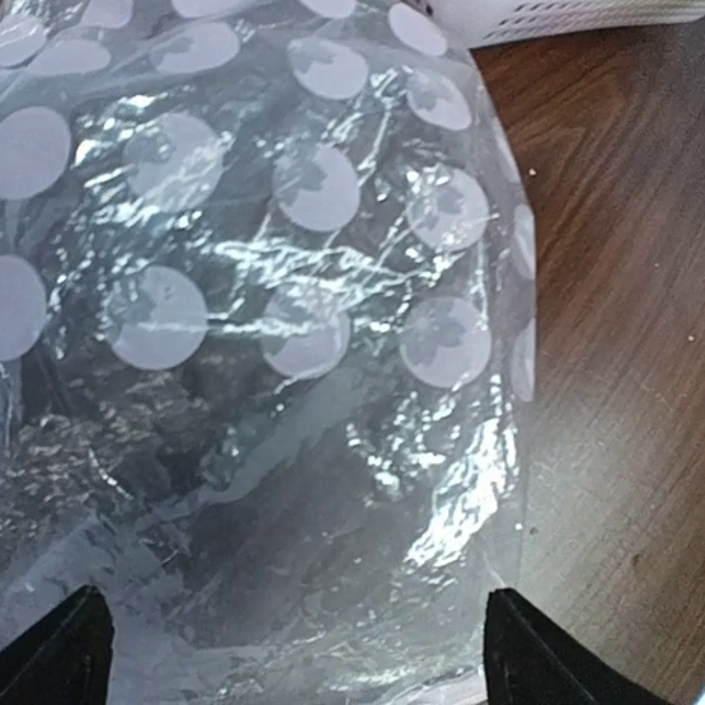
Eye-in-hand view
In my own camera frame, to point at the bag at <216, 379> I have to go up.
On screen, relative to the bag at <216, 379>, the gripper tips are lower.
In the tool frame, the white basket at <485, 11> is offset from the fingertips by 0.09 m right, 0.16 m up and 0.17 m forward.
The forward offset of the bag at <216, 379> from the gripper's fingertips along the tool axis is 0.05 m.
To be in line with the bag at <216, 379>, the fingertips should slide 0.02 m left.
